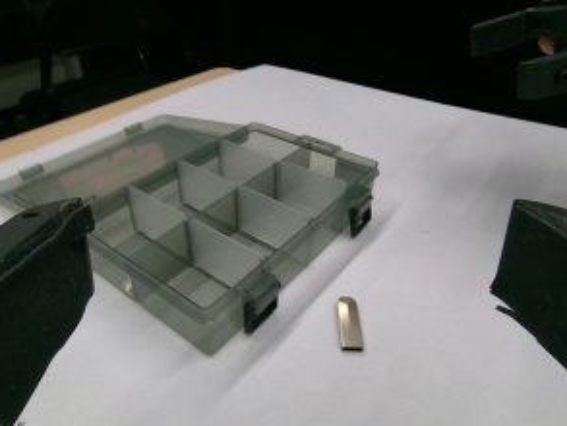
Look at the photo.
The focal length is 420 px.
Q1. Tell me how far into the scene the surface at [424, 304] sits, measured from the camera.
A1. It's about 268 mm away.

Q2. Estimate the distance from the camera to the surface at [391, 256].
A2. 305 mm.

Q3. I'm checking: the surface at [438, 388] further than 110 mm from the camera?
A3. Yes.

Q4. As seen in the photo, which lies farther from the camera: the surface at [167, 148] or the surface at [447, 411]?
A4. The surface at [167, 148] is farther.

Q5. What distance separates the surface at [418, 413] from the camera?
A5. Depth: 209 mm.

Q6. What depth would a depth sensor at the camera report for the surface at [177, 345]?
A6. 237 mm.

